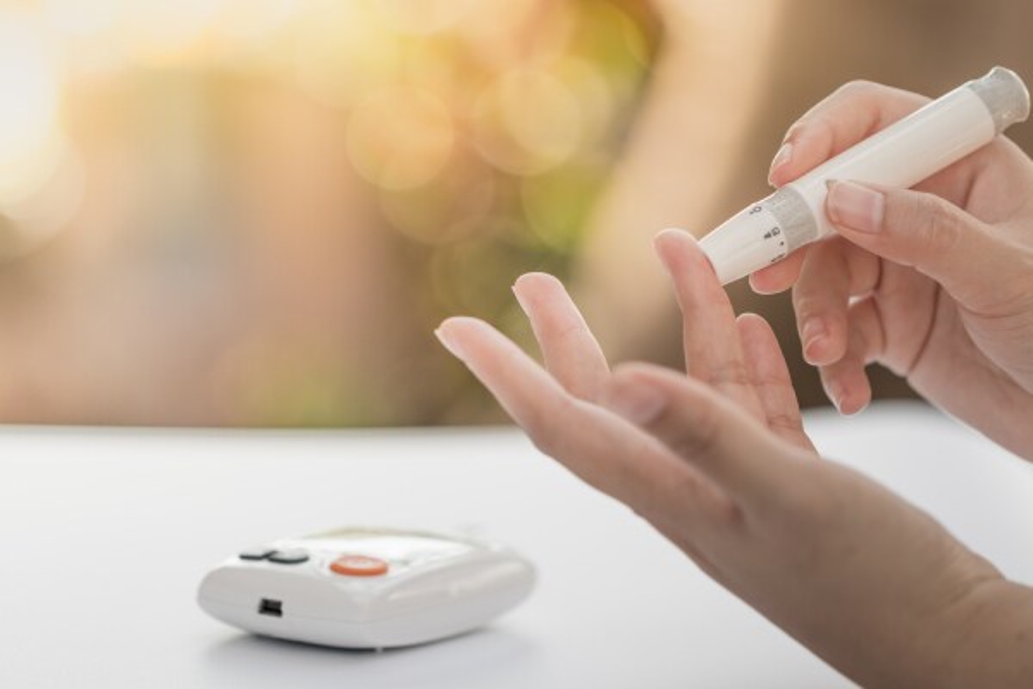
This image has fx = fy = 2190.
### Estimate the real-world distance between the white lancet pen @ x=868, y=164 and the white plastic body of device @ x=367, y=586. In centimetres, please. Roughly is fine. Number only.
19

### What depth does the camera see the pen cap @ x=1002, y=97 at? In centimetres, please. Roughly is fine. Number only.
61

### what is distance of the white lancet pen @ x=868, y=164 to the camera
In centimetres, please. Roughly is fine. Number only.
61

### Which is closer to where the photo was taken from, the white plastic body of device @ x=367, y=586 or the surface at x=932, y=319?
white plastic body of device @ x=367, y=586

